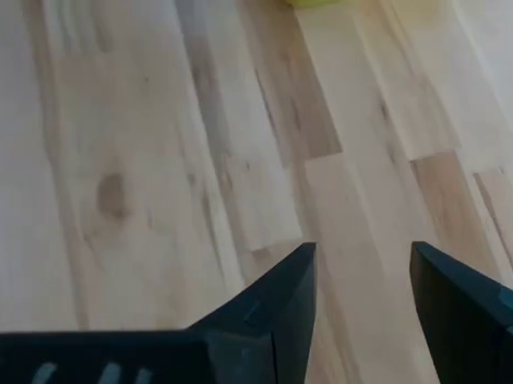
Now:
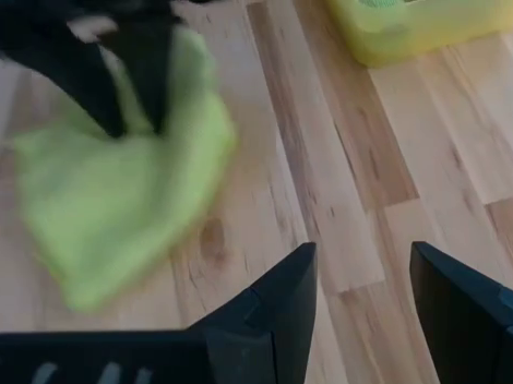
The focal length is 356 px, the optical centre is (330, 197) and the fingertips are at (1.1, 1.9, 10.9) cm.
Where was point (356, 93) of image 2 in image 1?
[280, 35]
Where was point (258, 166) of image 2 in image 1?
[165, 114]
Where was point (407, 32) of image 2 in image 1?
out of view
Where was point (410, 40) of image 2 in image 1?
out of view
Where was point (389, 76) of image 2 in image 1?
[317, 18]
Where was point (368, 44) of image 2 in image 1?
out of view
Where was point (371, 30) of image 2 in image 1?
out of view
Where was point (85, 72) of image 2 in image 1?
out of view
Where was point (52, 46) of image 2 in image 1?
out of view
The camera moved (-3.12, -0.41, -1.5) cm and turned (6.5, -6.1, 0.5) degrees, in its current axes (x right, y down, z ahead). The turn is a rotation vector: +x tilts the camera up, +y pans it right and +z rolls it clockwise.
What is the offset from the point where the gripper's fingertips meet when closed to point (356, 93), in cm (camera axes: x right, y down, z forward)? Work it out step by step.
Match in image 1: (280, 35)
Lens distortion: small
With the camera's turn undone = (280, 35) rotated by (-6.5, 6.1, -0.5) degrees = (318, 83)
Parallax in x = 318 - 356 = -38 px
Pixels from centre = 318 - 330 = -12 px
Depth = (focal length · move right - pixels from centre · move ahead) / parallax = (356 · (-3.12) - (-12) · (-1.5)) / (-38) = (-1110.72 - 18) / (-38) = -1128.72 / (-38) = 29.7 cm
Right of the camera = (x - centre x) · depth / focal length = (356 - 330) · 29.7 / 356 = 2.2 cm
Down from the camera = (y - centre y) · depth / focal length = (93 - 197) · 29.7 / 356 = -8.7 cm
From the fingertips = (right, down, depth) - fingertips = (2.2, -8.7, 29.7) - (1.1, 1.9, 10.9) = (1.1, -10.6, 18.8) cm
Between the fingers? no
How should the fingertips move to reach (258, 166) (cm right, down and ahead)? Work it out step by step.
Match in image 1: (165, 114)
Lens distortion: small
With the camera's turn undone = (165, 114) rotated by (-6.5, 6.1, -0.5) degrees = (211, 159)
Parallax in x = 211 - 258 = -47 px
Pixels from centre = 211 - 330 = -119 px
Depth = (focal length · move right - pixels from centre · move ahead) / parallax = (356 · (-3.12) - (-119) · (-1.5)) / (-47) = (-1110.72 - 178.5) / (-47) = -1289.22 / (-47) = 27.4 cm
Right of the camera = (x - centre x) · depth / focal length = (258 - 330) · 27.4 / 356 = -5.5 cm
Down from the camera = (y - centre y) · depth / focal length = (166 - 197) · 27.4 / 356 = -2.4 cm
From the fingertips = (right, down, depth) - fingertips = (-5.5, -2.4, 27.4) - (1.1, 1.9, 10.9) = (-6.6, -4.3, 16.5) cm
Between the fingers? no
